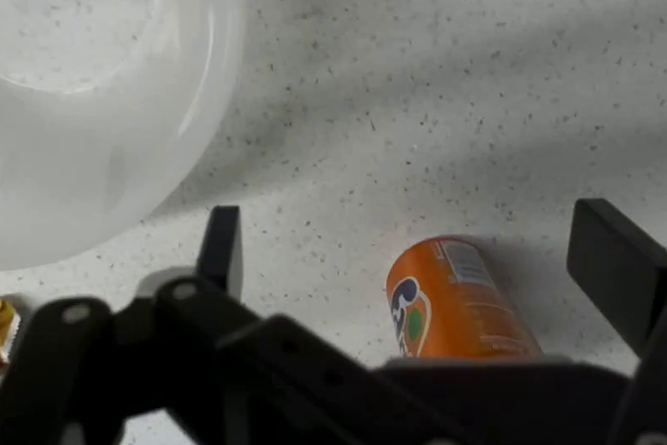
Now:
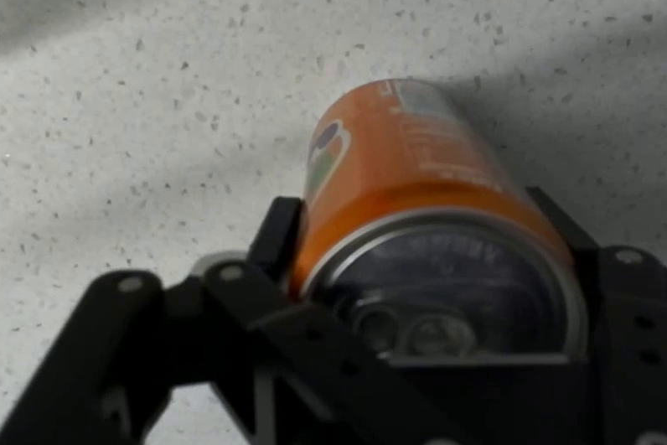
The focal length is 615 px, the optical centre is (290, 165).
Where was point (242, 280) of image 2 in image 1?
on the gripper
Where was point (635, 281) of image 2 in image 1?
on the gripper
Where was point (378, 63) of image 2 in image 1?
[433, 227]
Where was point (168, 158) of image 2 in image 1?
[288, 279]
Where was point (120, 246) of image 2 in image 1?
hidden
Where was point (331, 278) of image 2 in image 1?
hidden
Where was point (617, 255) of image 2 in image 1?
on the gripper
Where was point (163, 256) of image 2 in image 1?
hidden
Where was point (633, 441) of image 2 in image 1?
on the gripper
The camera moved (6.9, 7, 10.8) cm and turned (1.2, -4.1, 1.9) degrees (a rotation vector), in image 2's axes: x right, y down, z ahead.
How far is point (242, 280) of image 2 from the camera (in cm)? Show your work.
Same point in image 1: it moves with the camera, so can't triangulate
Estimated depth ≈ 11.9 cm
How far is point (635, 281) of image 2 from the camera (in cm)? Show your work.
Same point in image 1: it moves with the camera, so can't triangulate
Estimated depth ≈ 11.6 cm
